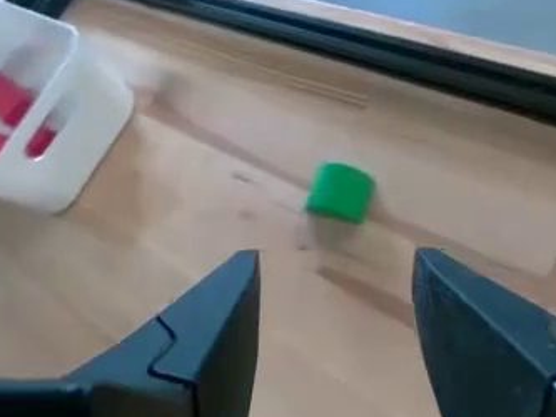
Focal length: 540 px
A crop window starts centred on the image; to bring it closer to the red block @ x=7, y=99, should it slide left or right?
left
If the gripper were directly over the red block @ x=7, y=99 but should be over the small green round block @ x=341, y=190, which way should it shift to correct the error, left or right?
right
